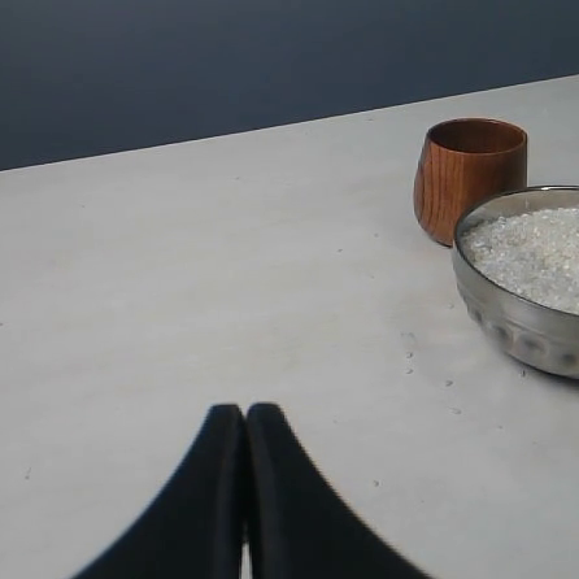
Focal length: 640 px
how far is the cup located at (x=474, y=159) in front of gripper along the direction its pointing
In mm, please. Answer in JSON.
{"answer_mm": 328}
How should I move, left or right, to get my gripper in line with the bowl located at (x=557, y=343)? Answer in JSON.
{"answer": "right"}
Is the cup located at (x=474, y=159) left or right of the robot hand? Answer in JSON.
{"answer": "right"}
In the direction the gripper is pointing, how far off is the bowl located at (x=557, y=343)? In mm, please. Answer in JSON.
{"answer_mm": 185}
